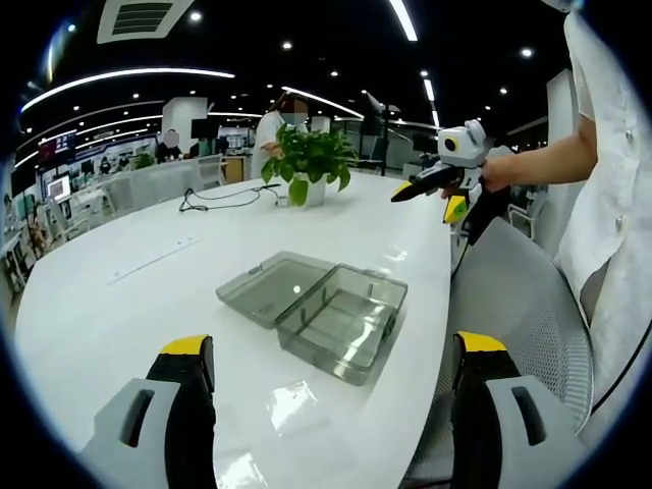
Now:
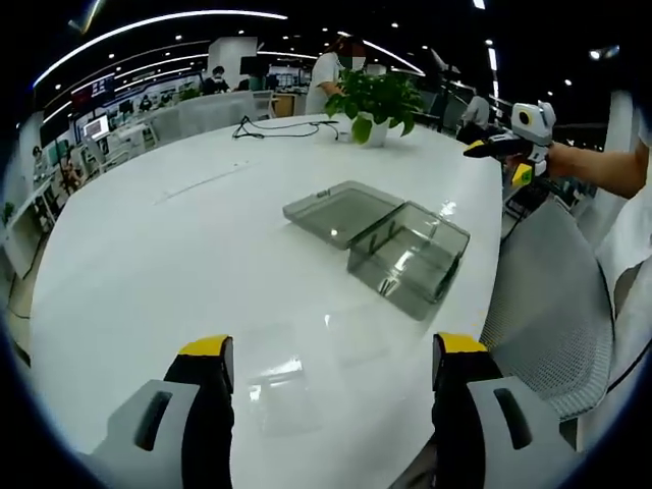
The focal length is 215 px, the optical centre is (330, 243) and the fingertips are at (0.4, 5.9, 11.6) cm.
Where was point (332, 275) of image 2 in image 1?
[267, 354]
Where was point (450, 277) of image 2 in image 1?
[389, 334]
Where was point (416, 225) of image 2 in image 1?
[351, 286]
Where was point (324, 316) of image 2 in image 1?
[264, 398]
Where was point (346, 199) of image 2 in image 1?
[279, 271]
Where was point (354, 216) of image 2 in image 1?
[285, 289]
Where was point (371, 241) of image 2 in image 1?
[301, 315]
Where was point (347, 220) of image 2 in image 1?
[278, 295]
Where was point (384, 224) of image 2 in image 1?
[314, 294]
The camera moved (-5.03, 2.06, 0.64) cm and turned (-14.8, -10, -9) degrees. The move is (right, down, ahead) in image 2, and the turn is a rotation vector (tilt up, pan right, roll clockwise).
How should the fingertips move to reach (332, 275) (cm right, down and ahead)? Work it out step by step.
Same point in image 1: (267, 354)
Lens distortion: too large to triangulate
Depth ≈ 25.3 cm
Right of the camera = (x − centre x) × depth ÷ focal length = (332 − 330) × 25.3 ÷ 215 = 0.2 cm
Down from the camera = (y − centre y) × depth ÷ focal length = (275 − 243) × 25.3 ÷ 215 = 3.8 cm
From the fingertips = (right, down, depth) − fingertips = (0.2, 3.8, 25.3) − (0.4, 5.9, 11.6) = (-0.2, -2.1, 13.7) cm
If I closed now, would that point be between the fingertips? no
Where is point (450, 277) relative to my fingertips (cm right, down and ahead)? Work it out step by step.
Same point in image 1: (389, 334)
Lens distortion: too large to triangulate
Depth ≈ 21.5 cm
Right of the camera ≈ 13.7 cm
Down from the camera ≈ 3.9 cm
From the fingertips = (right, down, depth) − fingertips = (13.7, 3.9, 21.5) − (0.4, 5.9, 11.6) = (13.3, -2.0, 9.9) cm
If I closed now, would that point be between the fingertips? no
